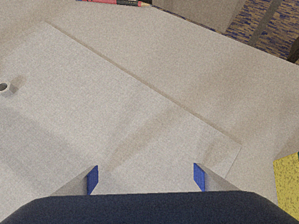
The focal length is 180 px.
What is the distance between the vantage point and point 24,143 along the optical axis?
176mm

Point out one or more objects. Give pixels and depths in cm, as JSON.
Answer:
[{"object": "nut", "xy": [3, 87], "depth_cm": 20.3}, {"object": "pencil", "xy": [121, 3], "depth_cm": 28.2}]

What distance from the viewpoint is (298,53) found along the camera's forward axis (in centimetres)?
124.6

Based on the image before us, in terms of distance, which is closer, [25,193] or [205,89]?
[25,193]

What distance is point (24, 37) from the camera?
0.248 metres

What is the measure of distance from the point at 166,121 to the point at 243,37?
161.9cm

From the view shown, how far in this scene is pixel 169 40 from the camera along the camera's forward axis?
24.9 centimetres

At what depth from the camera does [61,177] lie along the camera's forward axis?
0.161m

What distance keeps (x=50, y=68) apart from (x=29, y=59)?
3.3cm

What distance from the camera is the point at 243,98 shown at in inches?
8.01

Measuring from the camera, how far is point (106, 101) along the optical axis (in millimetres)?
198

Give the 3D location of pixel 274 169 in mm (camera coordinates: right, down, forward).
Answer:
(115, 53, 162)

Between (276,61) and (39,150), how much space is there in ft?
0.970

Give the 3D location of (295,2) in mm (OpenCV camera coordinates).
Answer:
(1403, -1056, 1696)

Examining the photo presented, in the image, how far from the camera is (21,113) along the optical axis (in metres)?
0.192

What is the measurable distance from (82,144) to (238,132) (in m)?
0.158
